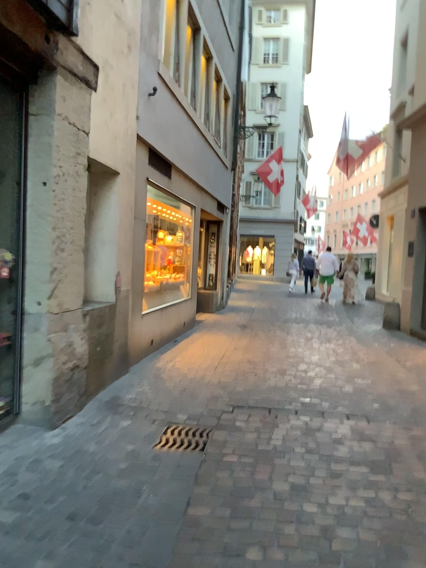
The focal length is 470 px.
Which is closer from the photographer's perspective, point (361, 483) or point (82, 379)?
point (361, 483)

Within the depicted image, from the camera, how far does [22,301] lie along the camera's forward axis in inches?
137

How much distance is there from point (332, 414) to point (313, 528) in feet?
6.17

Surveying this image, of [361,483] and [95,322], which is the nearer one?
[361,483]

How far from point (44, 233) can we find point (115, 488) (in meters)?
1.78

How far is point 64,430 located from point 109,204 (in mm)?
2170

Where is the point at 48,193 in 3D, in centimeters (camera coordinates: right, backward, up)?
(-115, -335, 60)

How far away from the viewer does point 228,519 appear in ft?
7.95

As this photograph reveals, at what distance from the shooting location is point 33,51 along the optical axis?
3.01 meters

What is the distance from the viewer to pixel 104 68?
13.5 ft

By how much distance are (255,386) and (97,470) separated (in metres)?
2.42

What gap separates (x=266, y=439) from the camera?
354cm

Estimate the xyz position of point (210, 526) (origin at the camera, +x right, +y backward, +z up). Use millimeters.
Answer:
(-7, -2357, -1231)

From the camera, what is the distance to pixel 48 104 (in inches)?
130

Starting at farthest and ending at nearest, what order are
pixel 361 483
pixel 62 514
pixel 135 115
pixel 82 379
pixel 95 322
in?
pixel 135 115, pixel 95 322, pixel 82 379, pixel 361 483, pixel 62 514

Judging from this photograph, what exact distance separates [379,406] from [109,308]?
2.72 meters

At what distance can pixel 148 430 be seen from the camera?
3600mm

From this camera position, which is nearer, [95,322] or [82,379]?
[82,379]

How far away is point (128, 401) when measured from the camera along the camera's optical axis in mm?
4215

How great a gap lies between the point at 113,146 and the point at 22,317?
185cm

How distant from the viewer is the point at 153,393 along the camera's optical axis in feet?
14.9

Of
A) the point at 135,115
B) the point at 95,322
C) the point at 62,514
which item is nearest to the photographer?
the point at 62,514

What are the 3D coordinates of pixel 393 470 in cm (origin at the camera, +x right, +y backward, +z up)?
(118, -309, -125)
